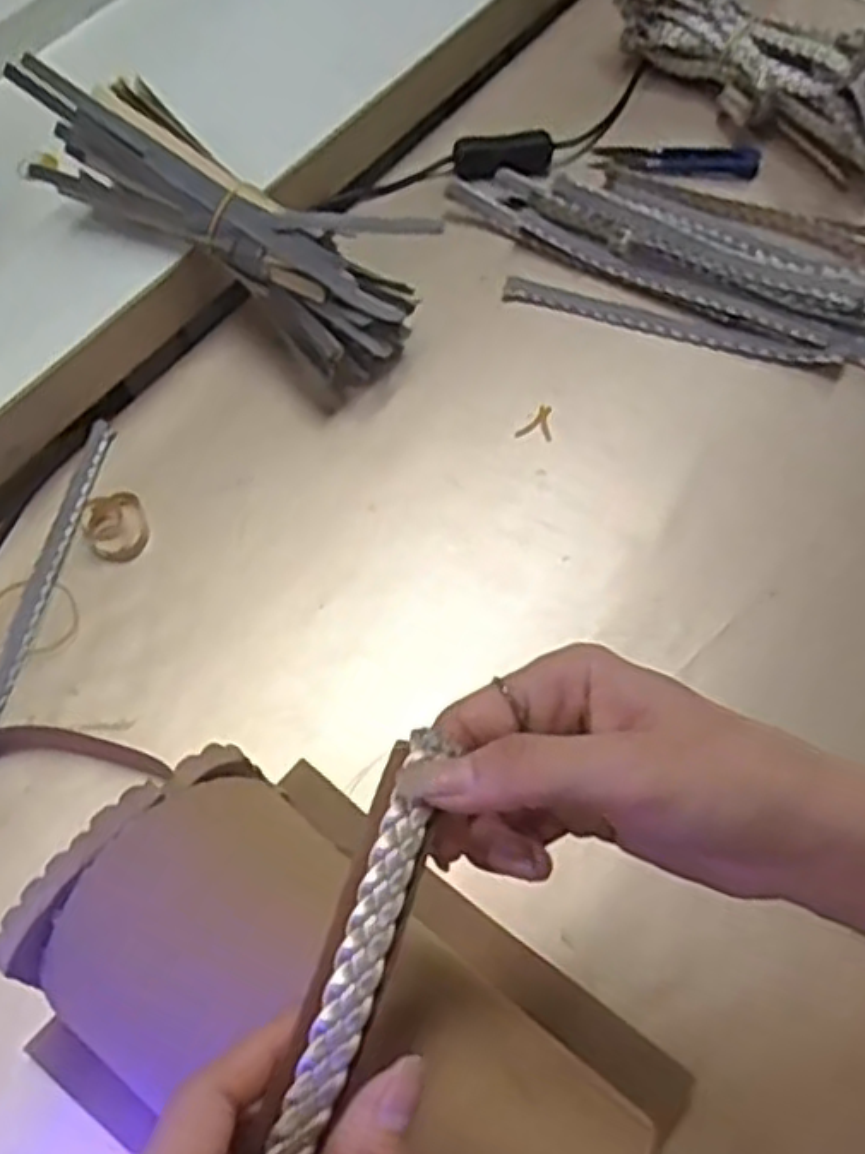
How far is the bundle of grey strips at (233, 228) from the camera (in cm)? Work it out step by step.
Opposite edges: (25, 167), (405, 344)
True size ≈ 22.8 cm
Size in pixels = √((405 − 25)² + (344 − 167)²) = 419 px
Focal length ≈ 1020 px
Depth = focal length × true size ÷ size in pixels = 1020 × 22.8 ÷ 419 = 55.5 cm
